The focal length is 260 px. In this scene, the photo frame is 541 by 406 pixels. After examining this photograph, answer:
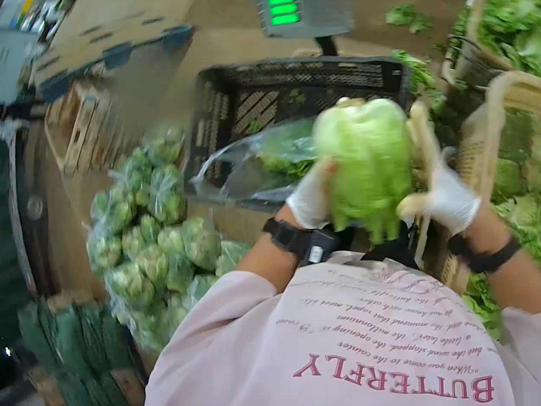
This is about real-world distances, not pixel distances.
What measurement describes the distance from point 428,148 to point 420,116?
0.134ft

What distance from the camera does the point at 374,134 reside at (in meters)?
0.267

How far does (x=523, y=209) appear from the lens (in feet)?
1.251

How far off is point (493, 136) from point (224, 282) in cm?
48.9

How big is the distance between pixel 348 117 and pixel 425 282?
0.211m

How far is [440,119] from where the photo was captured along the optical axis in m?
0.980

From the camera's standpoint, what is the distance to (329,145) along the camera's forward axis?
0.289 m

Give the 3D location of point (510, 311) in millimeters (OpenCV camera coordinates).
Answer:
(310, 147, 218)

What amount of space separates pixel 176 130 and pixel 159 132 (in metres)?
0.121

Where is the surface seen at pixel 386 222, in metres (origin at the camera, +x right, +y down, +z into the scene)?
(0.144, 0.024, 0.306)

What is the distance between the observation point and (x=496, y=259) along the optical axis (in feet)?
0.745

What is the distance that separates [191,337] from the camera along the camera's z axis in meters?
0.231

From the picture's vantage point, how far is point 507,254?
21.9cm

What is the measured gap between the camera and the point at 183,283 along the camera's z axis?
1.464m

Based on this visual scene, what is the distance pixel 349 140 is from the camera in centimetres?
27.3

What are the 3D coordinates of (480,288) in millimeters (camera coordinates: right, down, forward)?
(432, 182, 402)

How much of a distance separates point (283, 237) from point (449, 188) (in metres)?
0.233
